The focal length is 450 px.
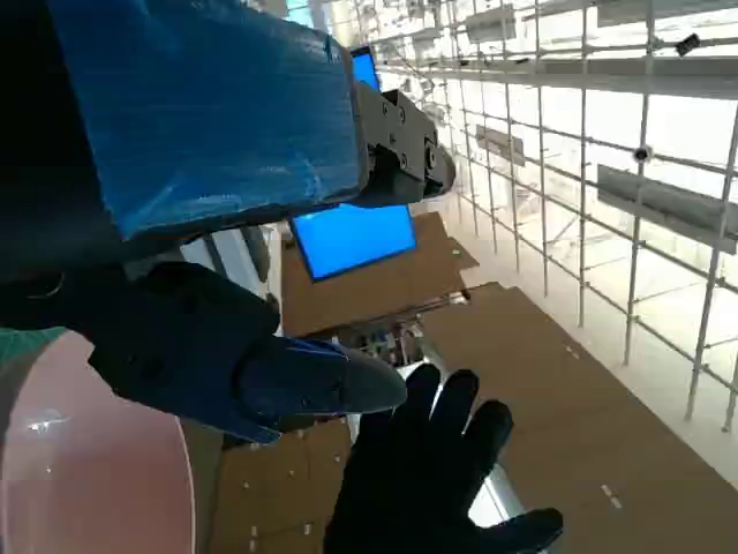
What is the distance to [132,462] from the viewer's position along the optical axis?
12.15 inches

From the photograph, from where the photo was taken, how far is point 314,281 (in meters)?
1.335

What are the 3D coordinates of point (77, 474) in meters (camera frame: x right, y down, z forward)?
(-0.187, 0.126, 0.289)

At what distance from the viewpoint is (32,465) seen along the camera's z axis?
0.887 feet

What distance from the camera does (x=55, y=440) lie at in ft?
0.930

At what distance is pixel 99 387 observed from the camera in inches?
11.76

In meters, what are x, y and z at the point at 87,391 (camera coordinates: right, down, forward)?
(-0.183, 0.073, 0.293)

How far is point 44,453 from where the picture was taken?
0.913ft

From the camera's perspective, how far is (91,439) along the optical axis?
298mm

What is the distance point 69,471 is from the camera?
28.7 cm

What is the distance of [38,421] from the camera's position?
0.275 m

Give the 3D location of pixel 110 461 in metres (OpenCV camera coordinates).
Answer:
(-0.174, 0.122, 0.302)
